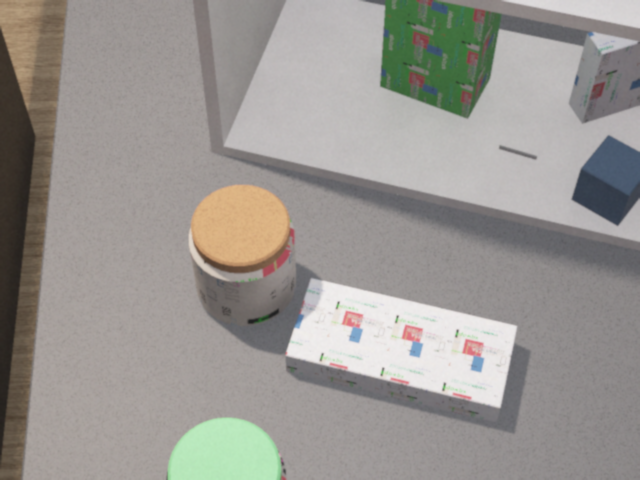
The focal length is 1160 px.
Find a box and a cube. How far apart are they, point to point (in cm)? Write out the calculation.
Box: at (402, 349), depth ~ 94.9 cm
Cube: at (609, 181), depth ~ 100.4 cm
Difference in the image plane ~ 23.0 cm
Depth difference = 100.4 - 94.9 = 5.5 cm
Straight-line distance = sqrt(difference in the image plane**2 + depth difference**2) = sqrt(23.0**2 + 5.5**2) = 23.6 cm
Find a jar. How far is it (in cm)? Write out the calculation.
Pixel: (243, 255)
Edge pixels: (239, 185), (245, 325)
Apparent span = sqrt((245 - 239)**2 + (325 - 185)**2) = 140 px
Real span ~ 12.0 cm
Distance from the camera = focal length * real span / apparent span = 1160 * 12.0 / 140 = 99.4 cm
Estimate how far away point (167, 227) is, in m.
1.051
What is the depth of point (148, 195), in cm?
107.2
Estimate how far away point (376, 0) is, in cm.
121.3
